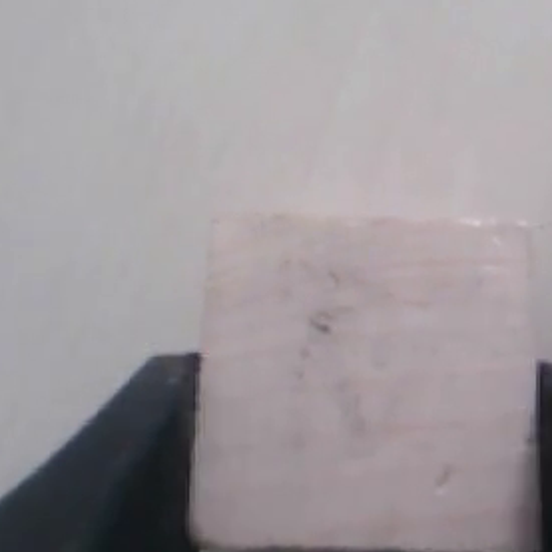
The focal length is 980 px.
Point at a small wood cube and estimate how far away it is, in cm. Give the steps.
Position in the image: (365, 405)
Opposite edges: (200, 380), (535, 389)
Apparent size = sqrt((535 - 200)^2 + (389 - 380)^2) = 335 px
Physical size: about 3.9 cm
Depth = focal length * physical size / apparent size = 980 * 3.9 / 335 = 11.4 cm
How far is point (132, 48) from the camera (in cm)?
17.8
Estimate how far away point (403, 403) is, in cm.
11.3
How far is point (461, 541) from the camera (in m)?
0.11
